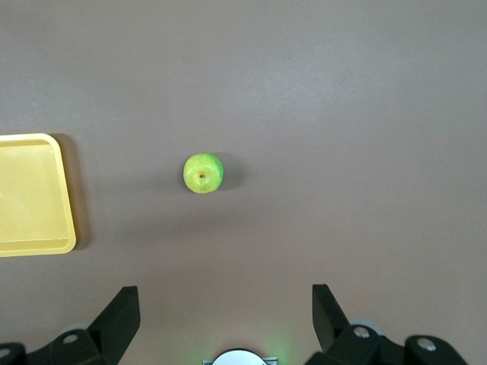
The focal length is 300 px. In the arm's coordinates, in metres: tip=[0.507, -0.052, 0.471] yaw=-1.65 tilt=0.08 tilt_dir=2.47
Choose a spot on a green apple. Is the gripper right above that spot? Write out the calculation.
Green apple: pixel (203, 167)
Going straight down, the gripper lands at: (247, 171)
Error right in the image: about -0.084 m
Error up in the image: about 0.016 m
Image right, in the arm's axes = (cos(yaw), sin(yaw)) = (cos(-1.65), sin(-1.65)) = (-0.079, -0.997)
Image up, in the arm's axes = (-sin(yaw), cos(yaw)) = (0.997, -0.079)
Move = error right * image right + error up * image up = -0.084 * (-0.079, -0.997) + 0.016 * (0.997, -0.079) = (0.023, 0.082) m
Goal = tip + move = (0.507, -0.052) + (0.023, 0.082) = (0.530, 0.030) m
Length of the move = sqrt(0.023^2 + 0.082^2) = 0.085 m
Lined up (within 0.02 m)? 0.085 >= 0.02, so no
